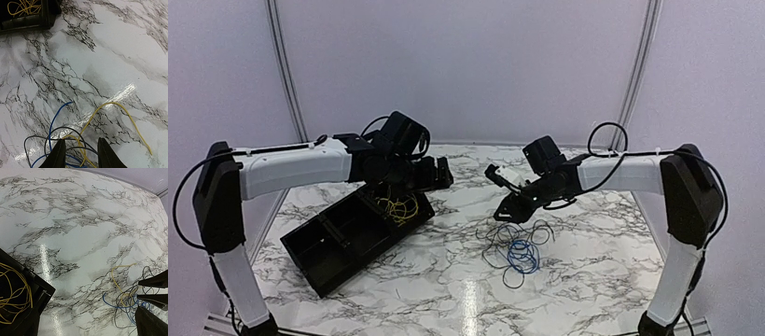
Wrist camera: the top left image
Would the surface at <14, 146> be more than 80 millimeters from the camera in this shot? yep
Would the surface at <63, 99> be more than 130 millimeters from the camera in this shot? yep
Would the surface at <133, 94> be more than 100 millimeters from the camera in this shot? yep
Would the surface at <154, 16> be more than 76 millimeters from the camera in this shot? yep
Would the surface at <140, 93> be more than 370 millimeters from the camera in this shot? nope
Would the surface at <58, 55> be more than 120 millimeters from the camera in this shot? yep
